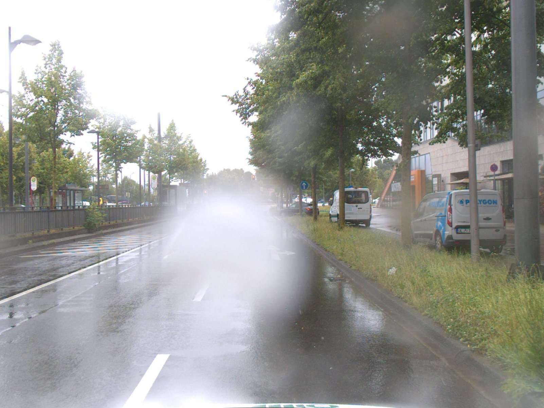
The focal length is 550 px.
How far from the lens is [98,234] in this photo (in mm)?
24815

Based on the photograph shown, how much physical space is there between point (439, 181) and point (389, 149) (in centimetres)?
2871

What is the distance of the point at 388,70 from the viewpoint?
1298 centimetres

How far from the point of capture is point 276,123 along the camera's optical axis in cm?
2301

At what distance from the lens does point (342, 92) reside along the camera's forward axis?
21096 millimetres

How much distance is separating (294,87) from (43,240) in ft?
33.6

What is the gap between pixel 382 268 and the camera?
1036 cm

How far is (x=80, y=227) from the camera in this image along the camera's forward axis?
2452 centimetres

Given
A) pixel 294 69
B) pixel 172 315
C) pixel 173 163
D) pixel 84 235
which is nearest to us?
pixel 172 315

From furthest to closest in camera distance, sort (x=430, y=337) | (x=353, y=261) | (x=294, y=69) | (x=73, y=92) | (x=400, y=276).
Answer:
(x=73, y=92)
(x=294, y=69)
(x=353, y=261)
(x=400, y=276)
(x=430, y=337)

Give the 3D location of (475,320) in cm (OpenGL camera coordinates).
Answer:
(218, -119, -590)

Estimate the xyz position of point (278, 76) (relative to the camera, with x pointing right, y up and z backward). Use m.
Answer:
(0.18, 3.09, -13.93)

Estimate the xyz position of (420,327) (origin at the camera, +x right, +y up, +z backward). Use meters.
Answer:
(1.88, -1.49, -6.96)

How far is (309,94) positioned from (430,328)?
15727 millimetres

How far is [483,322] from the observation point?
5.70 meters

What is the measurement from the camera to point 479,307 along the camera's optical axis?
6.30m

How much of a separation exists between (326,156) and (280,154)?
6.18 meters

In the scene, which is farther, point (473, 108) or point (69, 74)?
point (69, 74)

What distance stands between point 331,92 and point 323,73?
4.27 m

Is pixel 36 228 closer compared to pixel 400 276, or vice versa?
pixel 400 276

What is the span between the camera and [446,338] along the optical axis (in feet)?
20.1

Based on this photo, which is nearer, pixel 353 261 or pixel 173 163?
pixel 353 261

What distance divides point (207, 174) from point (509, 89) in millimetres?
60868
